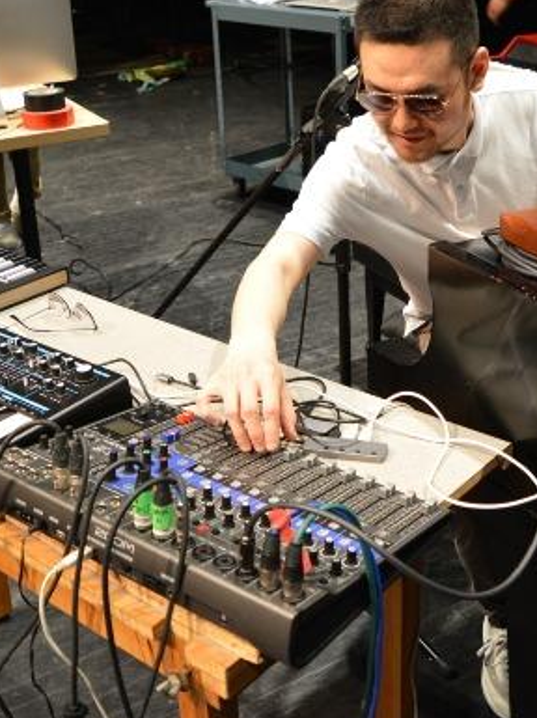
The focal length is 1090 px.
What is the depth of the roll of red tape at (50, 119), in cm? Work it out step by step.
Opposite edges: (22, 122), (73, 115)
Actual size ≈ 15.2 cm
Size in pixels = √((73 − 22)² + (122 − 115)²) = 51 px
Distance from the camera = focal length × actual size ÷ size in pixels = 1090 × 15.2 ÷ 51 = 324.9 cm
